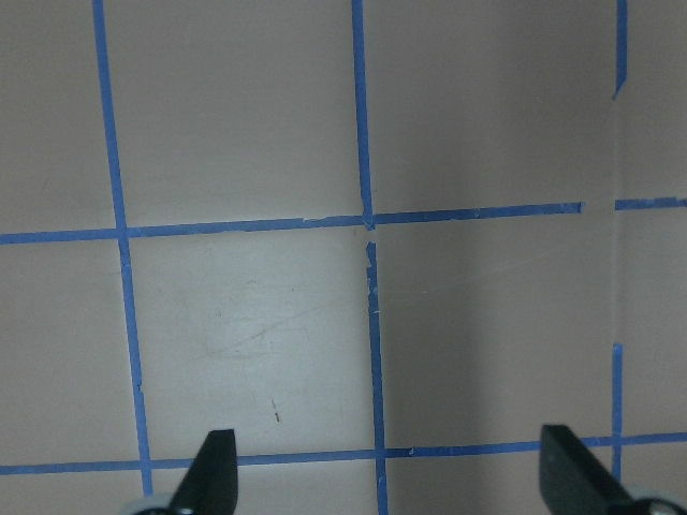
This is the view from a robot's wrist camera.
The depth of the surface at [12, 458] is 509 millimetres.
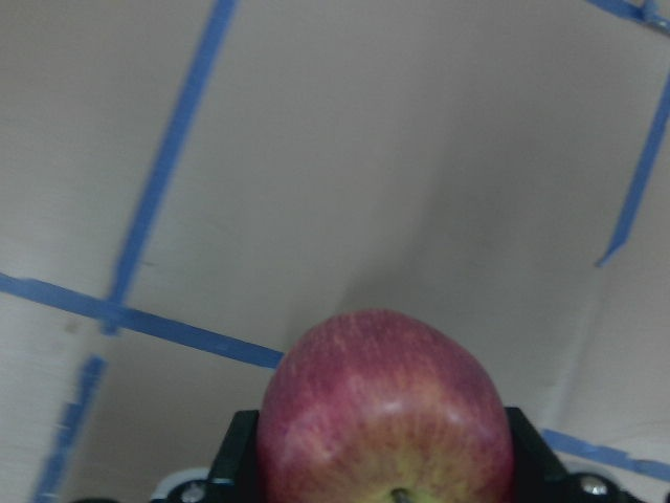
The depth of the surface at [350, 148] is 247 millimetres.
